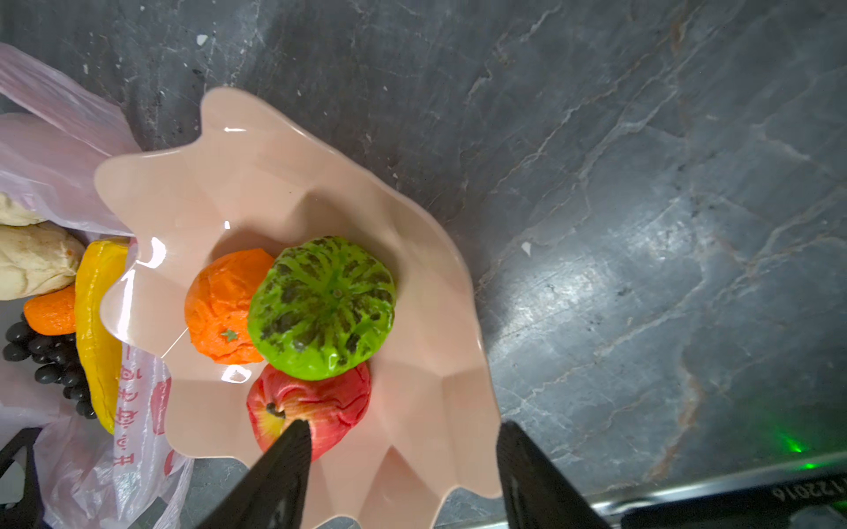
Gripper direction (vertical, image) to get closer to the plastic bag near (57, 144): up.
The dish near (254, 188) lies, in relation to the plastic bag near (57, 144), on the right side of it in the image.
